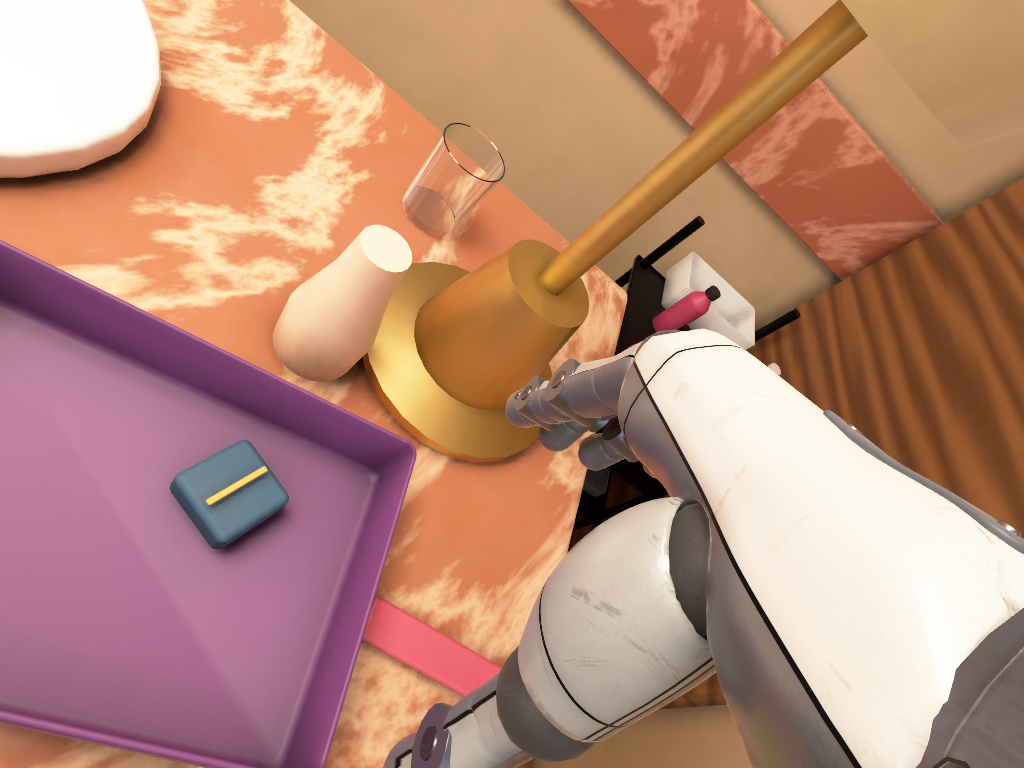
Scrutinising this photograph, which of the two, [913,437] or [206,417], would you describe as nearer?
[206,417]

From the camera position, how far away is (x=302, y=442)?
1.398 feet

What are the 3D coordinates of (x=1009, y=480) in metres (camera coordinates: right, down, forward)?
(0.694, 0.135, 0.837)

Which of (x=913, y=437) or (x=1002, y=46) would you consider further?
(x=913, y=437)

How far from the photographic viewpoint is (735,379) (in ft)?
0.369

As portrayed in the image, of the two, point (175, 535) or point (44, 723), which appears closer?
point (44, 723)

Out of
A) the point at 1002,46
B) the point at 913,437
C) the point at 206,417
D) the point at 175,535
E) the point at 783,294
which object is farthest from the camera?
the point at 783,294

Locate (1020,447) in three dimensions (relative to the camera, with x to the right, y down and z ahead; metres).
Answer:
(0.722, 0.090, 0.852)

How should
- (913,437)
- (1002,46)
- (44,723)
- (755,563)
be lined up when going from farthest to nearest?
(913,437) → (44,723) → (1002,46) → (755,563)

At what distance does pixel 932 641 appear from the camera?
0.062m

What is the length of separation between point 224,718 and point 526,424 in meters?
0.262

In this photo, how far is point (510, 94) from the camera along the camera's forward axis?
1.332 m

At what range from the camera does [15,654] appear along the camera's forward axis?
29.3 cm

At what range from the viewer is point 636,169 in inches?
54.09

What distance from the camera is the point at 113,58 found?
438 mm

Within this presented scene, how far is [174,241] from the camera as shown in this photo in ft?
1.442

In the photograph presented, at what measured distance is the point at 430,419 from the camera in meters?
0.486

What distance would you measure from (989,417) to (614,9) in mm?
960

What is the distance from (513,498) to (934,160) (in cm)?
120.5

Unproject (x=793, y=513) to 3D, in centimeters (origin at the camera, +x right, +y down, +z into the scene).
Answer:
(3.7, 1.7, 8.0)

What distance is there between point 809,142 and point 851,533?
1370mm

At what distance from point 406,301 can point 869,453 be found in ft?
1.509

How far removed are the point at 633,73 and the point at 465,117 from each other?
0.395 metres
